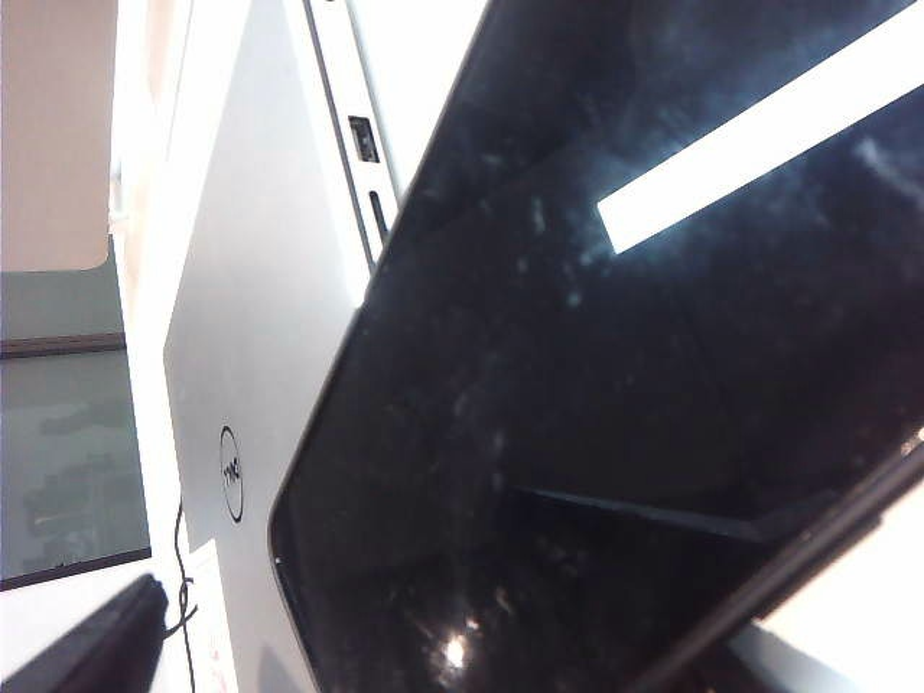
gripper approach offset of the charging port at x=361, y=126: 11.0 cm
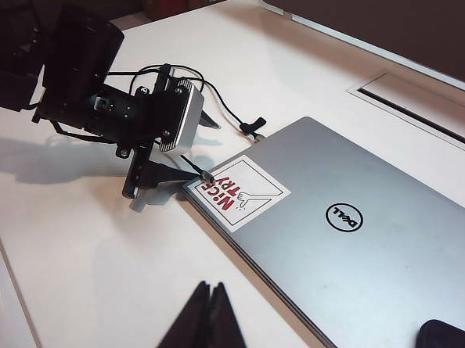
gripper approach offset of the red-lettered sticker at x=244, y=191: 28.4 cm
